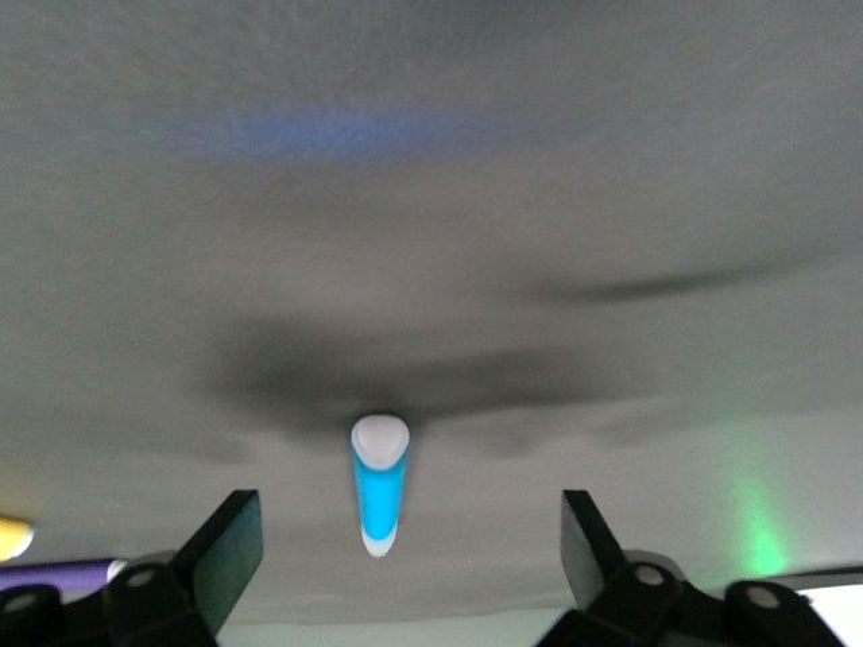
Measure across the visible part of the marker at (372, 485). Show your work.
True size ≈ 1.4 cm
Edge pixels: (356, 485), (403, 485)
Apparent size = 403 - 356 = 47 px
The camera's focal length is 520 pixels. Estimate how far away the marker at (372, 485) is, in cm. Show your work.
Distance = focal length × true size / apparent size = 520 × 1.4 / 47 = 15.5 cm
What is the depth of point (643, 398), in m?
0.137
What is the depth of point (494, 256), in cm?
8.8
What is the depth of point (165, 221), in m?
0.079
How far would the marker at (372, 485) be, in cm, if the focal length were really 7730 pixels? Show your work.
Distance = focal length × true size / apparent size = 7730 × 1.4 / 47 = 230.3 cm
